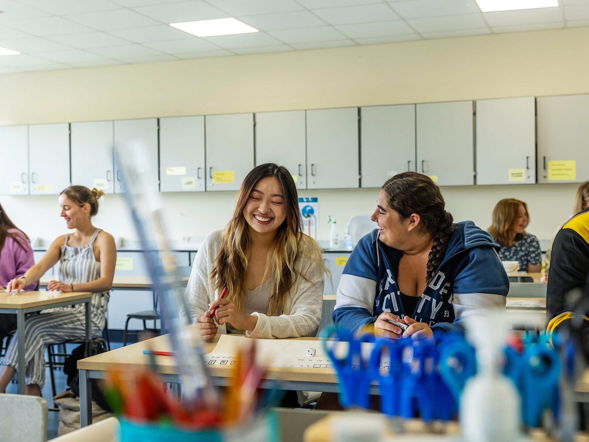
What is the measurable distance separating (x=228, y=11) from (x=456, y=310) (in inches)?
150

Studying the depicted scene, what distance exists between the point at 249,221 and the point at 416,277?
0.68 m

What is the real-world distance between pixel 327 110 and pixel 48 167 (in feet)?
10.6

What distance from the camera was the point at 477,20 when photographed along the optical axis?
5.35m

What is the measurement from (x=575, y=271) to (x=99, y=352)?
290 centimetres

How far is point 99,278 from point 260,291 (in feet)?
6.01

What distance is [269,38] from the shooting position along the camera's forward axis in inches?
228

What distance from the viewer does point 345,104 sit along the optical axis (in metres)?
6.19

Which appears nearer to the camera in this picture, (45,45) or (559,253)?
(559,253)

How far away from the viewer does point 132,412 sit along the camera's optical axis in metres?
0.56

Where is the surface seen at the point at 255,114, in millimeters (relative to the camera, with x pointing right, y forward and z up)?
(-404, 6174, 1101)

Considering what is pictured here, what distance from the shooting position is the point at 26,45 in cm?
598

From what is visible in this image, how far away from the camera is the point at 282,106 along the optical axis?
20.8 feet

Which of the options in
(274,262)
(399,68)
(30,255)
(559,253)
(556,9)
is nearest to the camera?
(559,253)

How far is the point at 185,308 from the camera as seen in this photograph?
2.14 feet

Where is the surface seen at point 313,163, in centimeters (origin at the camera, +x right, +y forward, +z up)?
(19, 599, 58)

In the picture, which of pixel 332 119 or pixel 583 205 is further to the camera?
pixel 332 119

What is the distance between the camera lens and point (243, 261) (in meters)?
2.34

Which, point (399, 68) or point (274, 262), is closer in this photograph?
point (274, 262)

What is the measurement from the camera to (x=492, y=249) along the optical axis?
2.03 meters

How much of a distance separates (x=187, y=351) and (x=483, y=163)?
5.36 m

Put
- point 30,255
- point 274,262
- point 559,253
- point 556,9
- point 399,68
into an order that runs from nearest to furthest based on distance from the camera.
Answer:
point 559,253 < point 274,262 < point 30,255 < point 556,9 < point 399,68

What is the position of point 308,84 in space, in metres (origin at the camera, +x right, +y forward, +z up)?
(0.14, 6.28, 1.44)
